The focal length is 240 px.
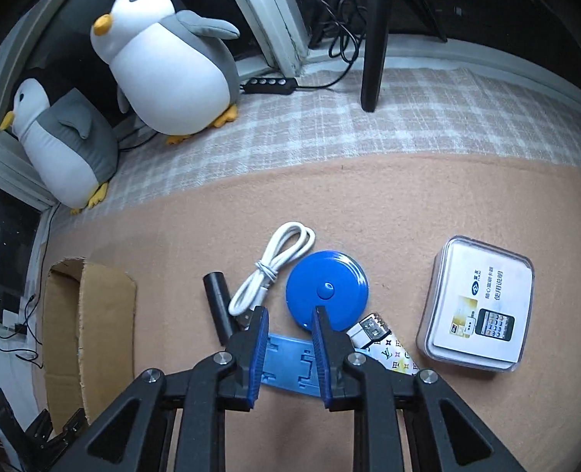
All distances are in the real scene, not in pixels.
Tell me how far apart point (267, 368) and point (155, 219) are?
7.49 inches

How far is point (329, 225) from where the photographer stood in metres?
0.166

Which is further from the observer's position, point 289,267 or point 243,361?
point 289,267

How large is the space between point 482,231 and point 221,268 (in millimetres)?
199

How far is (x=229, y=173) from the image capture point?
0.710ft

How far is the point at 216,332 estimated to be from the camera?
0.162 m

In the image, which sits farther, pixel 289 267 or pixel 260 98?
pixel 260 98

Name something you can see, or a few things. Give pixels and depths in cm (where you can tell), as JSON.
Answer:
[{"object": "round blue disc", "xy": [326, 289], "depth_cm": 13.7}, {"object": "box", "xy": [95, 324], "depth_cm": 13.8}, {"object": "white cable", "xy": [273, 269]}]

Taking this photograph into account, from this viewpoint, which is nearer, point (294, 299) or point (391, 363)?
point (391, 363)

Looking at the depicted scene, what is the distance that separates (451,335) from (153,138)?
417 mm

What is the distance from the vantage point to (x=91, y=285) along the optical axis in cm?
14.4

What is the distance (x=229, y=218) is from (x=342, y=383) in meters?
0.159

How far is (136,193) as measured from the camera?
0.265 m

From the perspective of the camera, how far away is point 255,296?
0.477ft

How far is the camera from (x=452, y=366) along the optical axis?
0.107 metres

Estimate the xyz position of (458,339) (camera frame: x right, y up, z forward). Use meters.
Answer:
(0.090, -0.053, 0.094)

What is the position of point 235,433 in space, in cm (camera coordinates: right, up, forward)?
(-4.1, -14.6, 12.8)

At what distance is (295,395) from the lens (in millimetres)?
130
